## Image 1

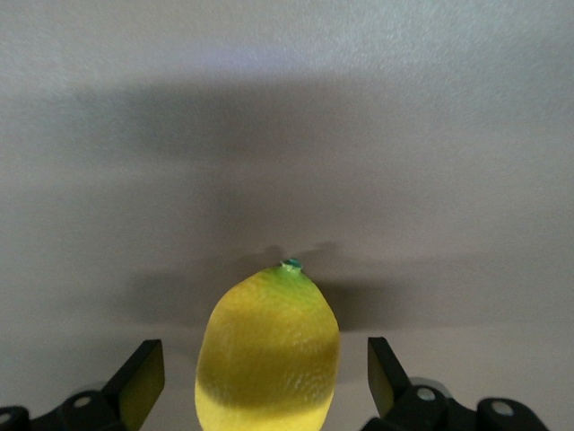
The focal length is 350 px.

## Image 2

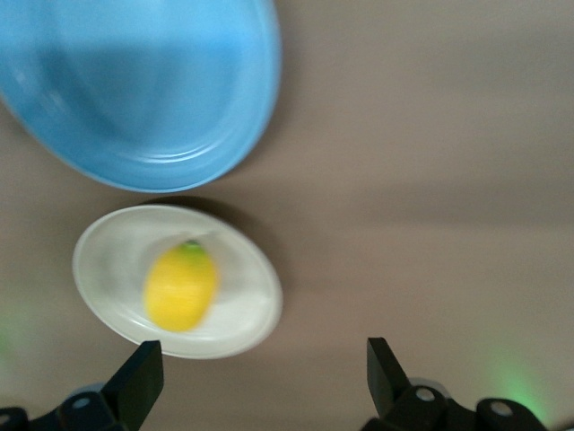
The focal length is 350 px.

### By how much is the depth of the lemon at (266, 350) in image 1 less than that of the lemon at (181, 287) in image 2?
17.9 cm

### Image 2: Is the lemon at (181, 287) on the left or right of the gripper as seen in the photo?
Left

